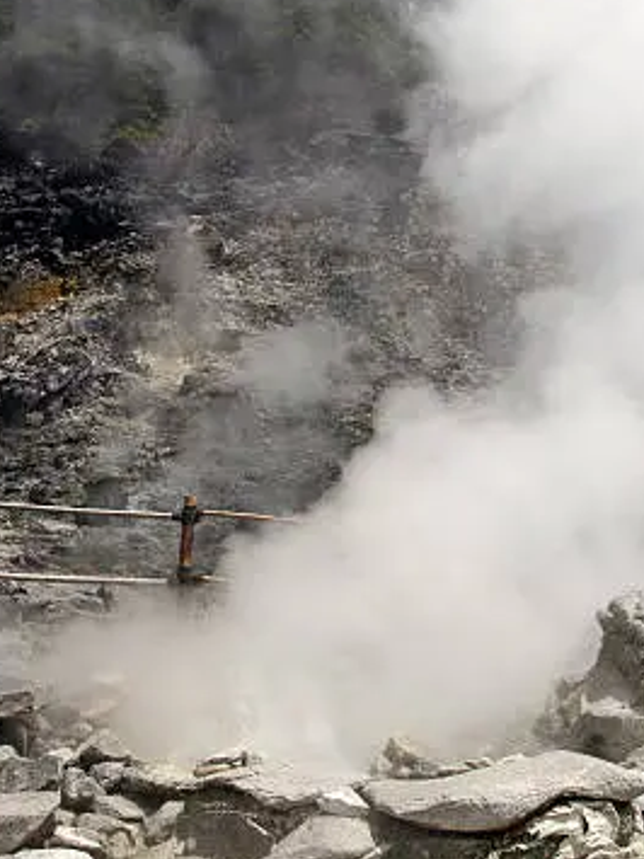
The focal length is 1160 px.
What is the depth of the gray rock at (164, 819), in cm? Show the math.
Edge pixels: (144, 838), (185, 804)
Physical size ~ 16.3 cm
Size in pixels = sqrt((185 - 144)**2 + (838 - 804)**2) = 53 px
Depth = focal length * physical size / size in pixels = 1160 * 16.3 / 53 = 356.8 cm
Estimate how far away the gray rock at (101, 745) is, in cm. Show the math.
Edge pixels: (77, 757), (131, 757)
Physical size ~ 18.7 cm
Size in pixels = 131 - 77 = 54 px
Depth = focal length * physical size / size in pixels = 1160 * 18.7 / 54 = 401.7 cm
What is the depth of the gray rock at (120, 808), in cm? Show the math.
Edge pixels: (96, 800), (145, 815)
Physical size ~ 16.1 cm
Size in pixels = sqrt((145 - 96)**2 + (815 - 800)**2) = 51 px
Depth = focal length * physical size / size in pixels = 1160 * 16.1 / 51 = 366.2 cm
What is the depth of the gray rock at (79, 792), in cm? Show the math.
Edge pixels: (81, 768), (81, 812)
Physical size ~ 13.9 cm
Size in pixels = 812 - 768 = 44 px
Depth = focal length * physical size / size in pixels = 1160 * 13.9 / 44 = 366.5 cm
